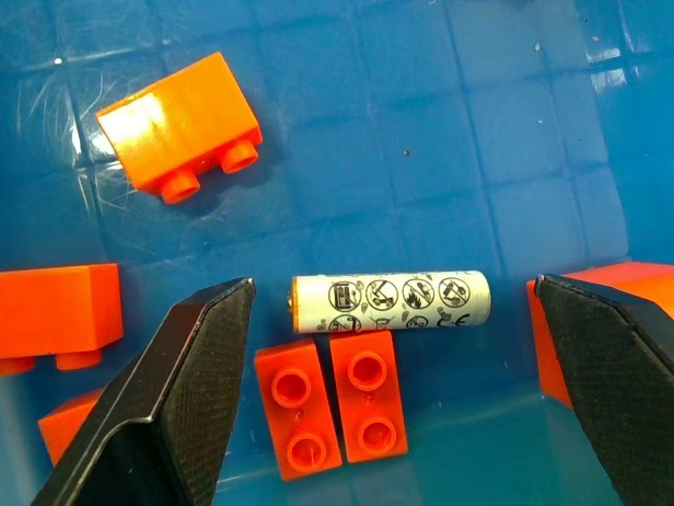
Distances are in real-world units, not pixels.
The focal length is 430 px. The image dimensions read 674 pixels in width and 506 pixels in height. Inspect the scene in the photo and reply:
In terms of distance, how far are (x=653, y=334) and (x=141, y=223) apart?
0.362 feet

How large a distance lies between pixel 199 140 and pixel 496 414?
0.357ft

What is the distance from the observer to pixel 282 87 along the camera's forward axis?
0.384 feet

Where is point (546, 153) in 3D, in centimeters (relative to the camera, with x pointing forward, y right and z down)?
(12.8, 6.2, -2.9)

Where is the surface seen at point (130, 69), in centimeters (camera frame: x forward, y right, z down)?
(11.1, -5.4, -4.8)

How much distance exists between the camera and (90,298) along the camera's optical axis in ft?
0.313

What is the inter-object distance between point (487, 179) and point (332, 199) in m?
0.046

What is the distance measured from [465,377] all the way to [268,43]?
108 millimetres

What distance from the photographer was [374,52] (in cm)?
12.2

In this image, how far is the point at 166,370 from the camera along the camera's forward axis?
0.062 m

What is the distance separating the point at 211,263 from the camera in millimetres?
113

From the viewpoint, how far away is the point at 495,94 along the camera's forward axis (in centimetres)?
12.6

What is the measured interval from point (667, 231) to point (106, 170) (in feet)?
0.537

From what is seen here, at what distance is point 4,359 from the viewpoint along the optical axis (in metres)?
0.094

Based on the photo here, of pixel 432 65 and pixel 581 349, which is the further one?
pixel 432 65

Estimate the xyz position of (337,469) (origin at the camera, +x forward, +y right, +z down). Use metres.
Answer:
(0.117, 0.000, 0.059)

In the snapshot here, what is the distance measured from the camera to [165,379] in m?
0.060

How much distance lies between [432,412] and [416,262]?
1.69 inches

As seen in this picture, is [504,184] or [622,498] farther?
[504,184]

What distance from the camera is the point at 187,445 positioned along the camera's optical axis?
6.2cm

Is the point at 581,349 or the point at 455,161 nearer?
the point at 581,349
